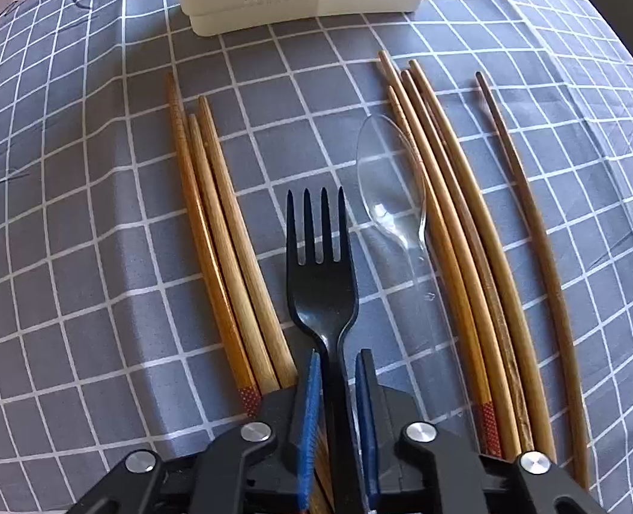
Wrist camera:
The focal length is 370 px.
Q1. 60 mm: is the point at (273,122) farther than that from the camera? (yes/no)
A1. yes

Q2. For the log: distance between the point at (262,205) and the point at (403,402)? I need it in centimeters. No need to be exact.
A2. 9

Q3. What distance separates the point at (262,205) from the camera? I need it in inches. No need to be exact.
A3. 6

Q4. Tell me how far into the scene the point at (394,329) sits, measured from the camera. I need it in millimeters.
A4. 136

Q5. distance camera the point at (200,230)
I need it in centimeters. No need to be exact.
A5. 14

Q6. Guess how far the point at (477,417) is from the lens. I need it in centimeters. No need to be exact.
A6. 13

